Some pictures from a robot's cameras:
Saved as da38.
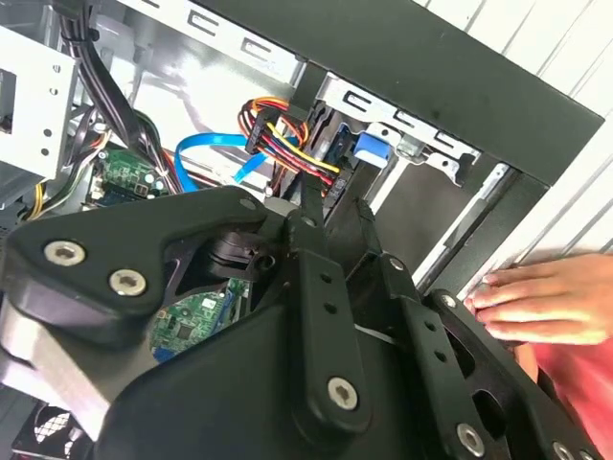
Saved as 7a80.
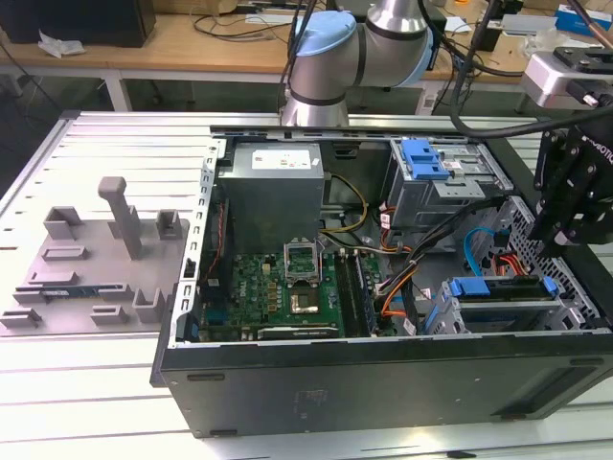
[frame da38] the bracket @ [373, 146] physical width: 1.9 cm
